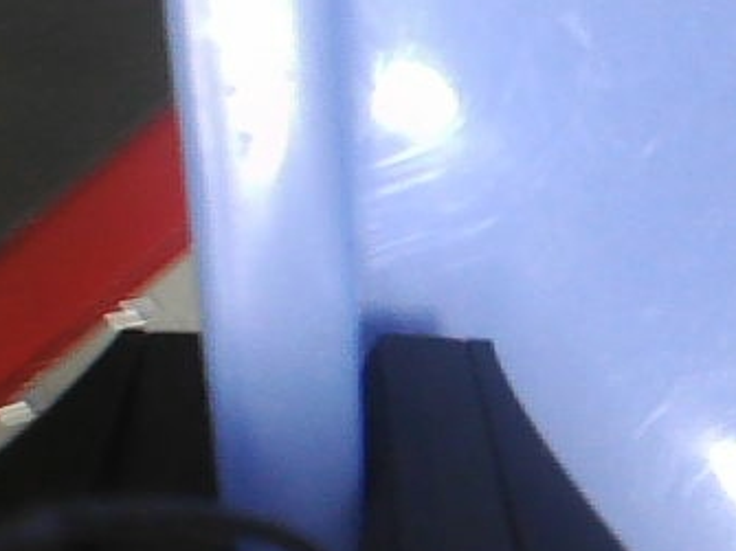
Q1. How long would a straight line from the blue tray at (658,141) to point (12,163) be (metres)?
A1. 0.180m.

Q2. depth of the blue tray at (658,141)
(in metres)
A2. 0.133m.

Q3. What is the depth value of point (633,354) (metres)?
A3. 0.141m.

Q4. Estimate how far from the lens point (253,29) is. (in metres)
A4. 0.084m.

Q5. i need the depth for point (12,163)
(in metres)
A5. 0.264m.

